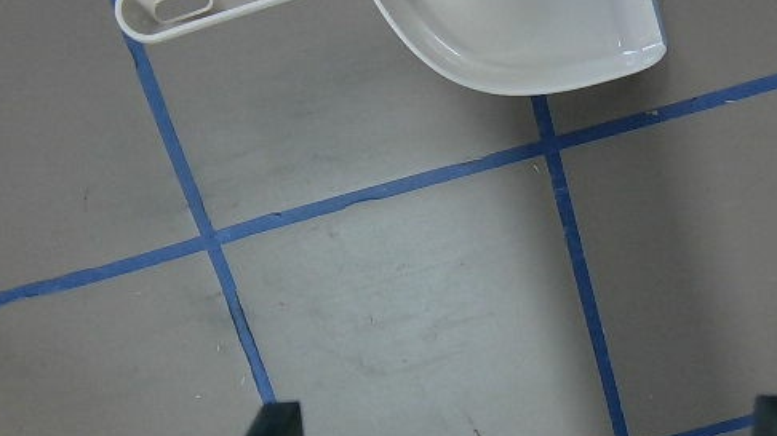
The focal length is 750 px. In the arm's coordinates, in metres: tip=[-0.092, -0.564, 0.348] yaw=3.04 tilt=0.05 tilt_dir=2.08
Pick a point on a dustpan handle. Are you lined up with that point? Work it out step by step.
Dustpan handle: at (170, 5)
Spot straight below the gripper: (488, 155)
Offset right in the picture ≈ -0.165 m
Offset up in the picture ≈ 0.095 m
Picture right, in the arm's axes = (cos(yaw), sin(yaw)) = (cos(3.04), sin(3.04)) = (-0.995, 0.101)
Picture up, in the arm's axes = (-sin(yaw), cos(yaw)) = (-0.101, -0.995)
Move = offset right × picture right + offset up × picture up = -0.165 × (-0.995, 0.101) + 0.095 × (-0.101, -0.995) = (0.155, -0.111) m
Goal = tip + move = (-0.092, -0.564) + (0.155, -0.111) = (0.063, -0.675) m
Distance to move = √(0.155² + (-0.111)²) = 0.191 m
Lined up (within 0.02 m)? 0.191 ≥ 0.02, so no
